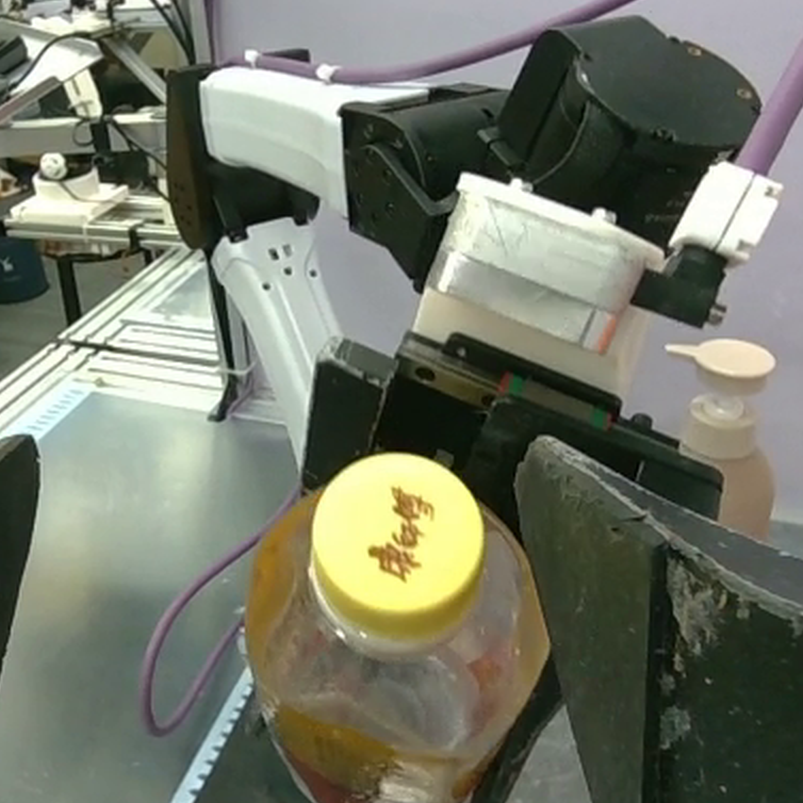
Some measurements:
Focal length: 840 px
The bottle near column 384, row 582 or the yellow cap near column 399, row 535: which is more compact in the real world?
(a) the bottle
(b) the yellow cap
(b)

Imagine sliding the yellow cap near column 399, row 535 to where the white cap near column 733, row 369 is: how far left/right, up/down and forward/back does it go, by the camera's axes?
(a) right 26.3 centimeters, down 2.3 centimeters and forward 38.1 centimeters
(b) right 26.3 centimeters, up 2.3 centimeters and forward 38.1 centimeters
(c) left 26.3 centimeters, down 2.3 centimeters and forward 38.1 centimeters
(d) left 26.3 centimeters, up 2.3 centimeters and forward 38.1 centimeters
(b)

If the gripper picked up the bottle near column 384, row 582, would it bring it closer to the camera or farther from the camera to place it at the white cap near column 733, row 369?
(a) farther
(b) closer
(a)

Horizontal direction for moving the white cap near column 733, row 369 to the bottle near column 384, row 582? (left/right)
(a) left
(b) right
(a)

